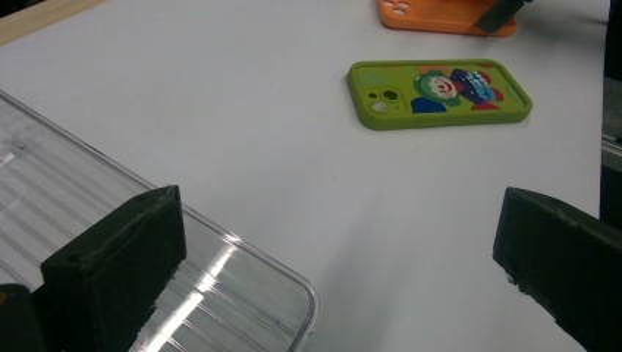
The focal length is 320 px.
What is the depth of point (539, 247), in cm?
7.3
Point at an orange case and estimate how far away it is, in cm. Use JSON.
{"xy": [448, 16], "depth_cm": 36.7}
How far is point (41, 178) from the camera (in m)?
0.21
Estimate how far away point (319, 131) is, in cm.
24.8
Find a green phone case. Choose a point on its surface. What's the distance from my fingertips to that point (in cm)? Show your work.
Where the fingertips would meet: at (339, 194), depth ≈ 11.2 cm
Green phone case: at (411, 94), depth ≈ 26.6 cm
Forward = object depth − fingertip depth = 26.6 − 11.2 = 15.4 cm
Right of the fingertips ≈ 7.5 cm
Down from the fingertips ≈ -7.4 cm
Straight-line distance = √(forward² + right² + down²) = √(15.4² + 7.5² + (-7.4)²) = 18.7 cm
